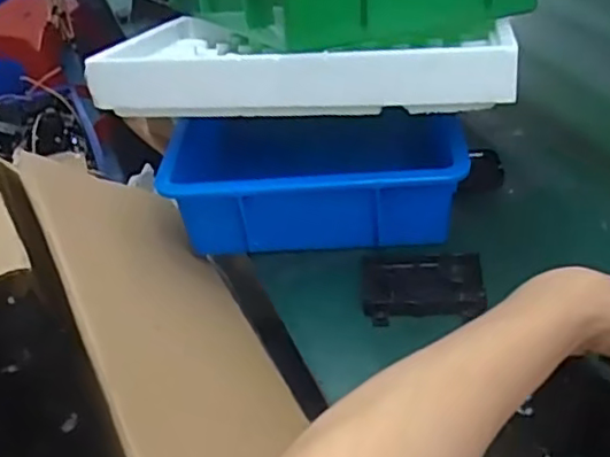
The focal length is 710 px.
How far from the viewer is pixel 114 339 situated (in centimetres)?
49.4

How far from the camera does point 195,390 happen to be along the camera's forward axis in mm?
494

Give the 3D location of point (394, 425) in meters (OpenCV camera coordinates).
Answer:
(0.036, 0.079, 0.286)

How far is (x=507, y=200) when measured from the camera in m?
0.707

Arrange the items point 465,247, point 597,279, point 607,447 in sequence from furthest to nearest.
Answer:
1. point 465,247
2. point 607,447
3. point 597,279

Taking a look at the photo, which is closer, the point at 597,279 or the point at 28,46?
the point at 597,279

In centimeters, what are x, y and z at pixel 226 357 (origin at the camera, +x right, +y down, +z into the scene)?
(-6.2, 10.3, 56.2)

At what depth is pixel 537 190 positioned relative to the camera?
0.720m

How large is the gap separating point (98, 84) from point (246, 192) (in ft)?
0.516

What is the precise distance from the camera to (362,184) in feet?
2.012

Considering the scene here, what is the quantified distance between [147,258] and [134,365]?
172mm

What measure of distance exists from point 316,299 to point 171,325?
13.8cm

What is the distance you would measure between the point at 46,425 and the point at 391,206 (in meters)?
0.406

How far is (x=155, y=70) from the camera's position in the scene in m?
0.586

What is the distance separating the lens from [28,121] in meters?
1.738

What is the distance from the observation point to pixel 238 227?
65.2 cm

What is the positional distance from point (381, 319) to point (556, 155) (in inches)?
12.34

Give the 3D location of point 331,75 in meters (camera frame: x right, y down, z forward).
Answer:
(0.021, -0.121, 0.558)

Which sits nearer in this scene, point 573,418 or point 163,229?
point 573,418

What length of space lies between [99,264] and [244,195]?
140 millimetres

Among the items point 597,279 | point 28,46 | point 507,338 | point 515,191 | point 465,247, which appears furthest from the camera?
point 28,46

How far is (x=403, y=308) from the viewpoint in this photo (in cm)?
60.1

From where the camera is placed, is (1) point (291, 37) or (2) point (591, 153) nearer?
(1) point (291, 37)
